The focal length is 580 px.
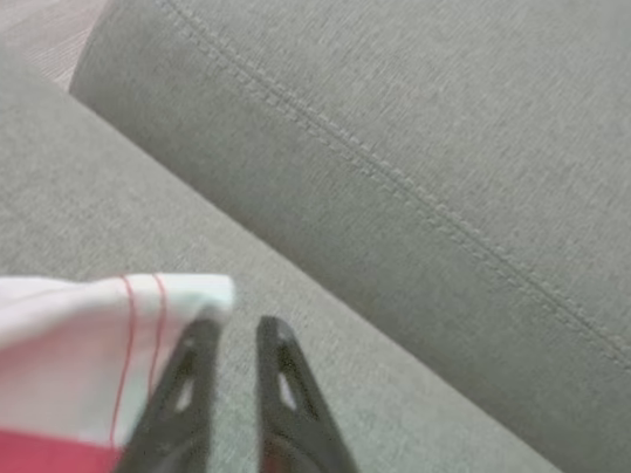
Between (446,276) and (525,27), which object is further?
(525,27)

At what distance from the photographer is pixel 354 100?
11.76 inches

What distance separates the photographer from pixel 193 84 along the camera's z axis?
0.307 m

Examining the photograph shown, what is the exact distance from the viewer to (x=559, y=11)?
1.194ft

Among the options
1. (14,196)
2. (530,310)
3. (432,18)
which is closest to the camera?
(14,196)

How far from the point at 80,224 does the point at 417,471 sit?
0.124 meters

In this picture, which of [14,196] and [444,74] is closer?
[14,196]

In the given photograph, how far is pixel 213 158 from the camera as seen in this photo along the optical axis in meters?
0.307

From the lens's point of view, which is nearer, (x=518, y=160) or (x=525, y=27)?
(x=518, y=160)

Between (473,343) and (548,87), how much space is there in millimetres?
140

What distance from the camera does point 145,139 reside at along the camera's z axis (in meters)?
0.315

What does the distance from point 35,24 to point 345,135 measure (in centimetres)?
60.7

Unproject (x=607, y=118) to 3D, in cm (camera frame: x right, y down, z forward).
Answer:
(14.9, -6.0, 32.8)

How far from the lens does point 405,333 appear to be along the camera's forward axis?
0.297 meters

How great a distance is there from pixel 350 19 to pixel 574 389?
0.214m

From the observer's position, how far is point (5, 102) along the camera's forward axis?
180 mm

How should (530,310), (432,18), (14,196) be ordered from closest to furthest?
(14,196), (530,310), (432,18)

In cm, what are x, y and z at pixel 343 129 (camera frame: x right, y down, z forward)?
(1.3, -5.2, 29.6)

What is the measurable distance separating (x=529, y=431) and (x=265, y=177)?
18.2 centimetres

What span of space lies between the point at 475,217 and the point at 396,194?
38mm

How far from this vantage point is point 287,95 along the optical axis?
11.76 inches

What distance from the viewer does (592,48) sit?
35.4cm

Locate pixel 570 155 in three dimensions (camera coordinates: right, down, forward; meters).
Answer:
(0.124, -0.039, 0.309)
